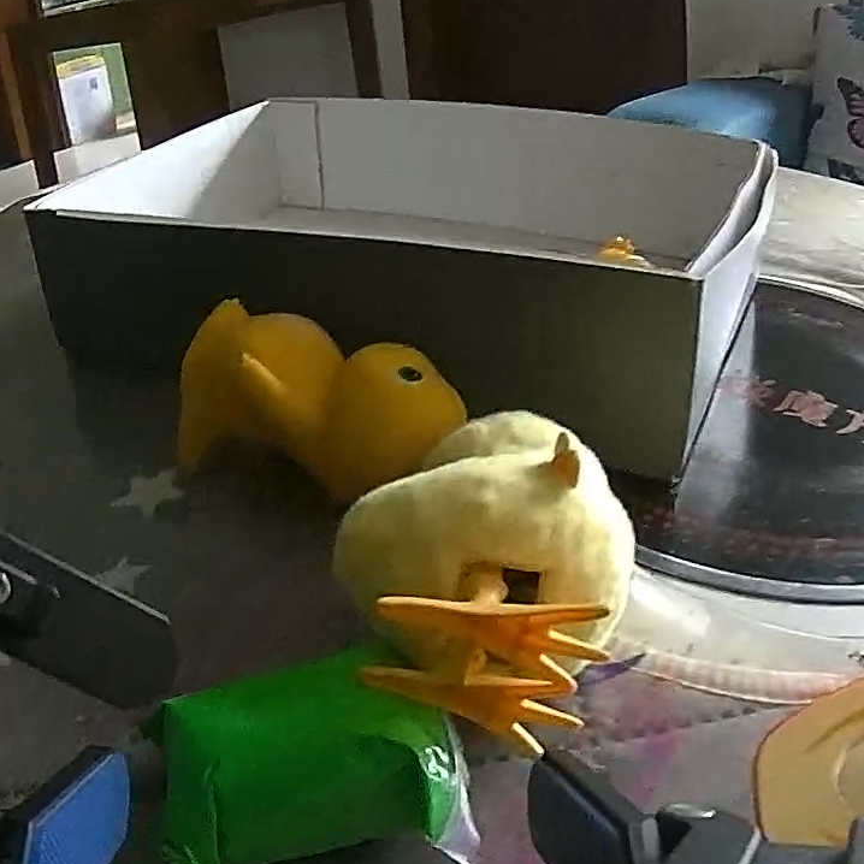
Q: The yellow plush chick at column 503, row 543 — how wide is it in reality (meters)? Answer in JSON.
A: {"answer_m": 0.062}
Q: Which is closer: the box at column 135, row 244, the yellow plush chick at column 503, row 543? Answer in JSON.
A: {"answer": "yellow plush chick"}
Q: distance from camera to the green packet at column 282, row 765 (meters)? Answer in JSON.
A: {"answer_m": 0.166}
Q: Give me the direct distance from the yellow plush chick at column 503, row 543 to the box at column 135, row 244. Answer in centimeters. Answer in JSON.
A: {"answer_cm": 21.5}
